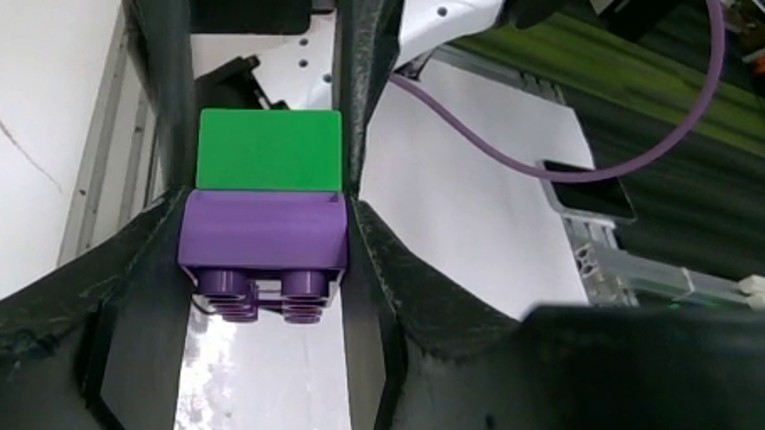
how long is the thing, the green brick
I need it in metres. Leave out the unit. 0.032
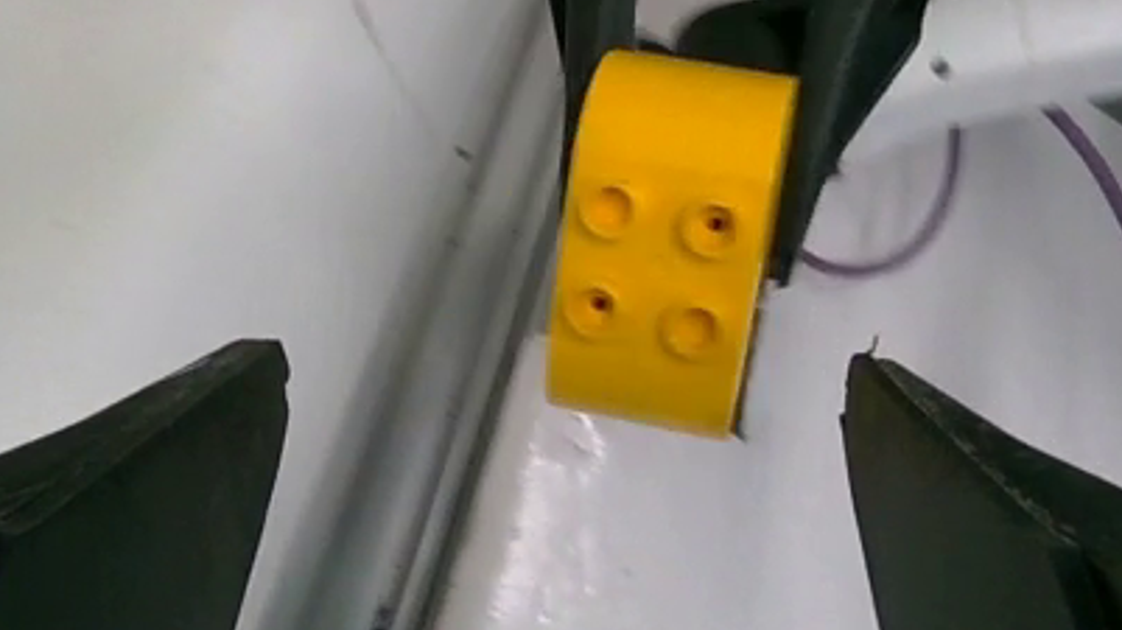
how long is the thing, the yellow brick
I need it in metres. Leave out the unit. 0.060
